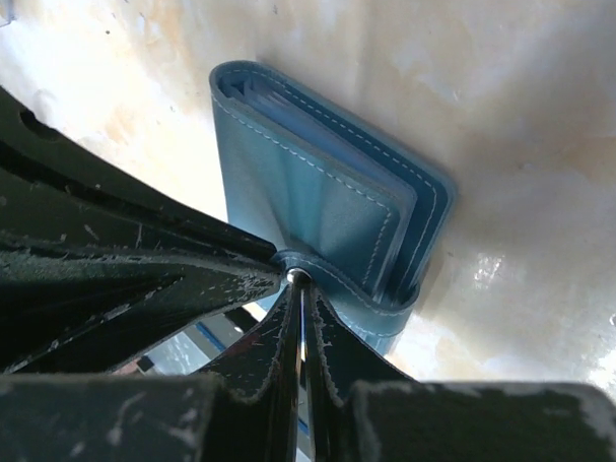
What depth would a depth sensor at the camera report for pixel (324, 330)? ~10.0 centimeters
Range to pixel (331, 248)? ~12.9 centimeters
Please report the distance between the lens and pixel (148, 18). ~16.6 centimeters
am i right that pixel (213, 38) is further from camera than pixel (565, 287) Yes
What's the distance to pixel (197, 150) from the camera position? ~20.1 centimeters
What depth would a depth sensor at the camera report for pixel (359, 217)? ~11.4 centimeters
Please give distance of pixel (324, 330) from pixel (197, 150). ~12.9 centimeters
